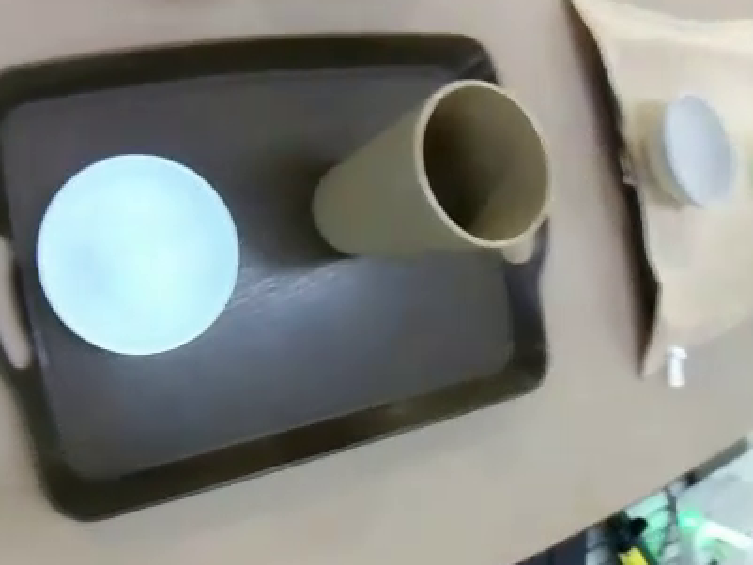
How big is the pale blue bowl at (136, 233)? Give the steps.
True span ≈ 11.3 cm
Edge pixels: (138, 156), (138, 353)
Span in pixels = 353 − 156 = 197 px
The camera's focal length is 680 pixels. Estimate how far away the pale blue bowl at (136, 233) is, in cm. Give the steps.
Depth = focal length × true span / span in pixels = 680 × 11.3 / 197 = 39.0 cm
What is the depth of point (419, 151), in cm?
31.3
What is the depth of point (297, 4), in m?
0.454
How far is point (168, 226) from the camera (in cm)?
40.2
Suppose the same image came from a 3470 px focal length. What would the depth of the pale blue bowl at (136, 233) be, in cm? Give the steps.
Depth = focal length × true span / span in pixels = 3470 × 11.3 / 197 = 199.0 cm
